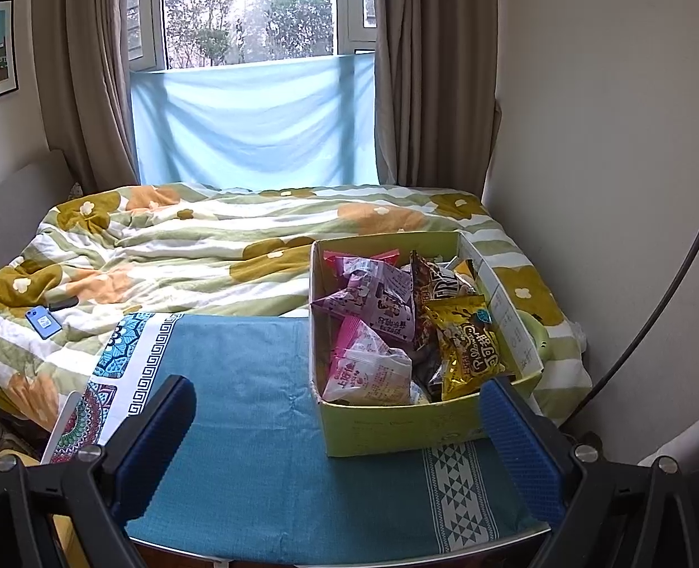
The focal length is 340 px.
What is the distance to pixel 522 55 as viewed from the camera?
0.98 metres

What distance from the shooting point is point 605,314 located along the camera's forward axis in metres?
0.75

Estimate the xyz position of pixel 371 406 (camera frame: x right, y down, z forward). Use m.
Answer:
(0.020, 0.109, 0.290)

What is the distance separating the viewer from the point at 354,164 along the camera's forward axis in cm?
161.1

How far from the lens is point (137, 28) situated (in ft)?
3.41

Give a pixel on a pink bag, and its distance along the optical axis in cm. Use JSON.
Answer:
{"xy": [370, 368], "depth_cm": 31.3}

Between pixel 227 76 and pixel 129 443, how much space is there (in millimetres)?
1651

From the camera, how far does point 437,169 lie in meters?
1.53

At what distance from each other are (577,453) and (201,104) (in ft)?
5.67

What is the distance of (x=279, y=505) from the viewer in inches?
12.22

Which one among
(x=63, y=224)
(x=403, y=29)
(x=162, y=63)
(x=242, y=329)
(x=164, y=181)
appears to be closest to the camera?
(x=242, y=329)

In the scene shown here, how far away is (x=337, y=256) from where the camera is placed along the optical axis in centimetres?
48.5

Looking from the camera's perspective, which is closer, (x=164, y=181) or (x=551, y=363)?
(x=551, y=363)

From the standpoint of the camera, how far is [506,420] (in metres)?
0.09

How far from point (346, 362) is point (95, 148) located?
1.61 meters

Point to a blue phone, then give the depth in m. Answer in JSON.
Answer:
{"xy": [45, 324], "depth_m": 0.700}

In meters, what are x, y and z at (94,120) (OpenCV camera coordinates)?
(-1.141, -0.737, 1.089)

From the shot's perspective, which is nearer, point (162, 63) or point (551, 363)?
point (551, 363)

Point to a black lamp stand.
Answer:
(669,287)

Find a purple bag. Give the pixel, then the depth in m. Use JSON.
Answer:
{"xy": [379, 301], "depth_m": 0.386}

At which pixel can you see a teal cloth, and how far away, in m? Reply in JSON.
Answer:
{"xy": [245, 405], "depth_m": 0.420}

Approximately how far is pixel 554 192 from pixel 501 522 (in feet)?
3.38

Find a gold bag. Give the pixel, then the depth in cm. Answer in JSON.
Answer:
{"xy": [471, 346], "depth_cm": 31.7}
